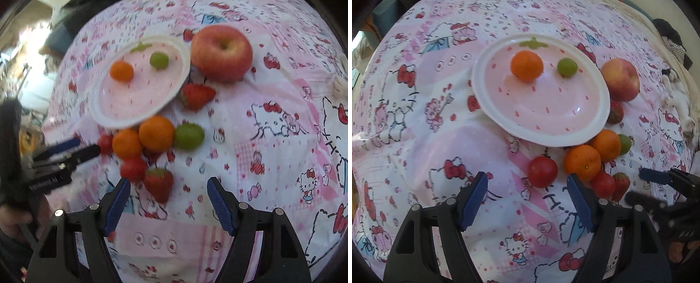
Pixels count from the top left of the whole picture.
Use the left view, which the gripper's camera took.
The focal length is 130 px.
spatial distance the green cap at (158, 173) to the green fruit at (189, 135) (centimeters): 5.0
distance camera to the large red-yellow apple at (220, 52) (centimeters): 11.3
closer to camera (point (232, 220) vs the green cap at (158, 173)): point (232, 220)
the green fruit at (189, 135) distance from viewpoint (centimeters): 13.7
point (244, 88) depth (centimeters): 14.1
